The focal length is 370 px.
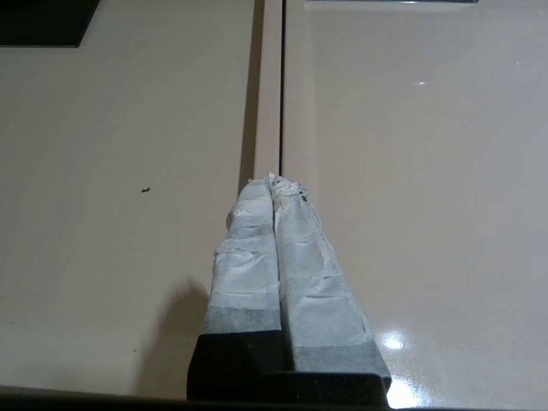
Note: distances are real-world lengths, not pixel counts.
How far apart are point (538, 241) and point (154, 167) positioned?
25.1 cm

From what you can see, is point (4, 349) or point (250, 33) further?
point (250, 33)

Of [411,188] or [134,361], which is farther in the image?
[411,188]

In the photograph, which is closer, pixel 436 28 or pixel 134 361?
pixel 134 361

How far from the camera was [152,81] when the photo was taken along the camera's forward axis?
0.961ft

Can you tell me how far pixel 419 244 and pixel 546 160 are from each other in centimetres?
11.7

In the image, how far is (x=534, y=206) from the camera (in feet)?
0.82

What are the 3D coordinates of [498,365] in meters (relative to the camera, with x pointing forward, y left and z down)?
(0.202, -0.117, 0.084)

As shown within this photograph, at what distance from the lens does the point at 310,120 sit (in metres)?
0.28

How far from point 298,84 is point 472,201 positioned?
14.9 cm

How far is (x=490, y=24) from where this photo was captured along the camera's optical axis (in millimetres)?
335

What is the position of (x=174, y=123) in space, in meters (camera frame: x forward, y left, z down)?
(0.274, 0.076, -0.063)

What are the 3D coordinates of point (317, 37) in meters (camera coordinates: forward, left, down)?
(0.320, -0.037, -0.144)

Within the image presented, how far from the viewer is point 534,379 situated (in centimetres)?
19.9

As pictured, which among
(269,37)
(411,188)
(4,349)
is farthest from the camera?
(269,37)

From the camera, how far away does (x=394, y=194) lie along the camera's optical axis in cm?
25.0

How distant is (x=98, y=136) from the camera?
0.27 meters

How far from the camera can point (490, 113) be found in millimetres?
286

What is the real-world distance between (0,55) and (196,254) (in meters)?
0.27

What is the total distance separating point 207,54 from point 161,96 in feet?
0.19

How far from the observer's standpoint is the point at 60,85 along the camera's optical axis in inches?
11.37

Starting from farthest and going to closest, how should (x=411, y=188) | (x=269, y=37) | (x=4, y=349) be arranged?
(x=269, y=37)
(x=411, y=188)
(x=4, y=349)

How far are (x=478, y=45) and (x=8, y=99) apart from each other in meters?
0.39
